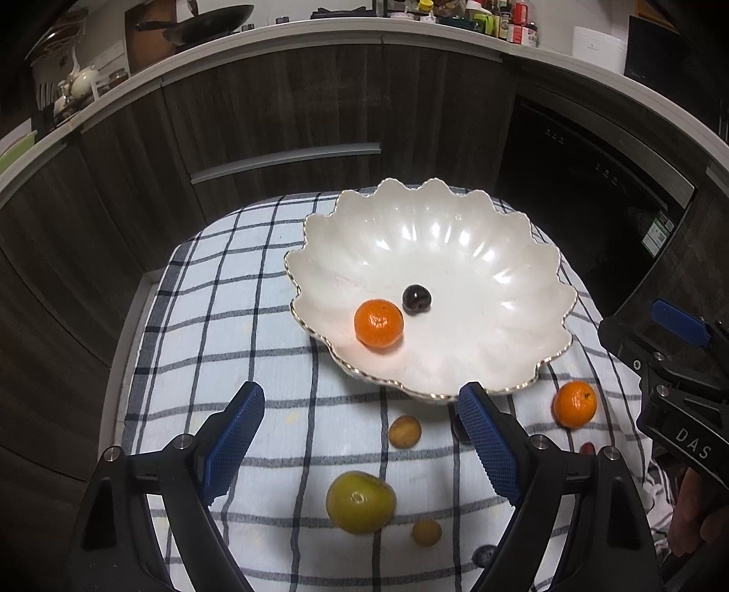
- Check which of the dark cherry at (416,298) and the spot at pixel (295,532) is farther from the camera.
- the dark cherry at (416,298)
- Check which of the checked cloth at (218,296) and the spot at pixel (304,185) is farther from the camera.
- the spot at pixel (304,185)
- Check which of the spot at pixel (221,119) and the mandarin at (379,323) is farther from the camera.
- the spot at pixel (221,119)
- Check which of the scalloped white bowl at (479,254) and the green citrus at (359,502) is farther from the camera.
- the scalloped white bowl
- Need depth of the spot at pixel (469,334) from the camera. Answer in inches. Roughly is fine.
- 10 in
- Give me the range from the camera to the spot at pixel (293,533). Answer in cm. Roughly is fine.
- 16 cm
